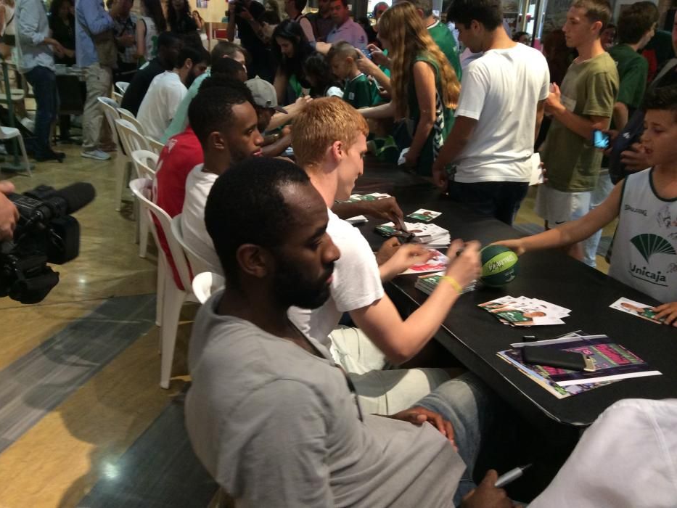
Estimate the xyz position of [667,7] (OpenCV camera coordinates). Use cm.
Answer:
(274, -205, 489)

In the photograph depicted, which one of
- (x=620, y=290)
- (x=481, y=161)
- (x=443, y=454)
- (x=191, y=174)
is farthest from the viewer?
(x=481, y=161)

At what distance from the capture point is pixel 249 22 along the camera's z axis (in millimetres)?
5897

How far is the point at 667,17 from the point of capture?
495 centimetres

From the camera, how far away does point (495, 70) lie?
262 cm

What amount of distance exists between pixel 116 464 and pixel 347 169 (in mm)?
1386

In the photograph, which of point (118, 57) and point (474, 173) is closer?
point (474, 173)

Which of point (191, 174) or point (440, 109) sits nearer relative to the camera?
point (191, 174)

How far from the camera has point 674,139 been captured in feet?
6.09

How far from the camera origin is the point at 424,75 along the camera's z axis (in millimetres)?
3053

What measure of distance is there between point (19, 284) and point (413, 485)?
1.01 meters

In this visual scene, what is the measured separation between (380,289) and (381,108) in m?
2.49

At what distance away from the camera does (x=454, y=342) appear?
1580mm

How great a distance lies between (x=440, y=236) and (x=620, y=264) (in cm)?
63

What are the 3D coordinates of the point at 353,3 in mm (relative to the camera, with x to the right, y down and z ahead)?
(214, -3519, 8258)

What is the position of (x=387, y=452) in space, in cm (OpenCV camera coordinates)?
(10, 40, 119)

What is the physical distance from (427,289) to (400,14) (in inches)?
73.4

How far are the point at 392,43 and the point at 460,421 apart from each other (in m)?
2.27

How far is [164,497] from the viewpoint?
79.7 inches

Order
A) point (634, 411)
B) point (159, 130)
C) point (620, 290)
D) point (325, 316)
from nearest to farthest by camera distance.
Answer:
point (634, 411) → point (325, 316) → point (620, 290) → point (159, 130)

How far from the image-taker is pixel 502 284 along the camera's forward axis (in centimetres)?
182

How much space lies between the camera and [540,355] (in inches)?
57.2

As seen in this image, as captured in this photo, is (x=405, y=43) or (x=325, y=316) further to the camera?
(x=405, y=43)
